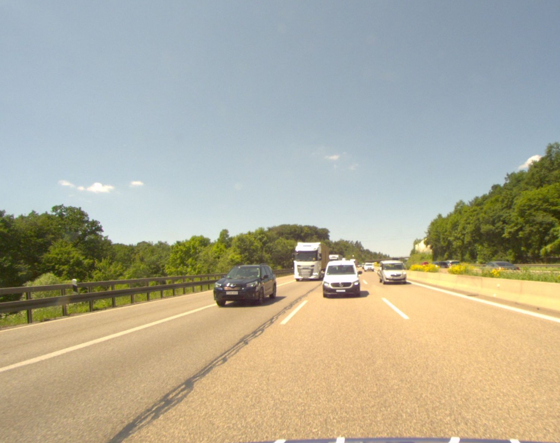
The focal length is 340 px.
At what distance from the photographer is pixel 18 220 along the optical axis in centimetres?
7352

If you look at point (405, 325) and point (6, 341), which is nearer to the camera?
point (405, 325)

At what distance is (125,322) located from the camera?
11.7 meters

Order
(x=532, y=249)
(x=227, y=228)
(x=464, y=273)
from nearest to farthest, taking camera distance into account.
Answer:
(x=464, y=273), (x=532, y=249), (x=227, y=228)

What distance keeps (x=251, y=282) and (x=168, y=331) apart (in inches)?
180

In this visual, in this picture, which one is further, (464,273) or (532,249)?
(532,249)

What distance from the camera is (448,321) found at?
8.58 metres

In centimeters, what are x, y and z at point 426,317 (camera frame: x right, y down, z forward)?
(447, 288, 937)

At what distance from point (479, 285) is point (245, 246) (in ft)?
149

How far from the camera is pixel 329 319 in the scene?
33.1ft

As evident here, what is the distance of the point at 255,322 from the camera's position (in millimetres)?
10272

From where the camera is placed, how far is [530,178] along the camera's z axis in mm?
70270

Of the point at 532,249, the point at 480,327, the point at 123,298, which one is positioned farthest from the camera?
the point at 532,249

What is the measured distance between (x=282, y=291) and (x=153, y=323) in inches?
458

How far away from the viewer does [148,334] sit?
9.17 metres

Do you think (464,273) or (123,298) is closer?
(123,298)

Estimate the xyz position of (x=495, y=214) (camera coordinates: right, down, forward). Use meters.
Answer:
(37.93, -1.59, 54.54)

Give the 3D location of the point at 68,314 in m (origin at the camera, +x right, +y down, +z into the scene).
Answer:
(-8.00, 3.70, 14.51)

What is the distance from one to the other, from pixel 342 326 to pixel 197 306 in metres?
8.65

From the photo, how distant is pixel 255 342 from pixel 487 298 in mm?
10569

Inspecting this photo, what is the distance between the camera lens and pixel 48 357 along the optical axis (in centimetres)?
737

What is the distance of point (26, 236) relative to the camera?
68974 mm

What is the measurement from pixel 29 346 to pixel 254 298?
6.77m
